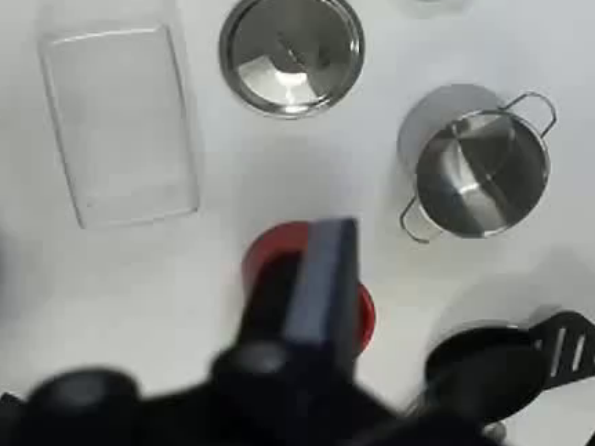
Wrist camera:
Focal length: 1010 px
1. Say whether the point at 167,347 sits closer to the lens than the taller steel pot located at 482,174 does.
No.
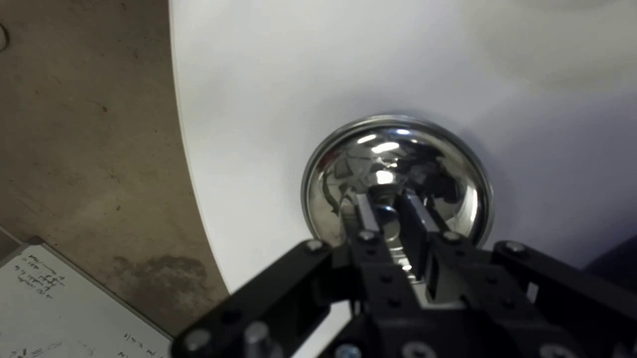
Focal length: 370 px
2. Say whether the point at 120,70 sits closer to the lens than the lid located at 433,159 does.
No.
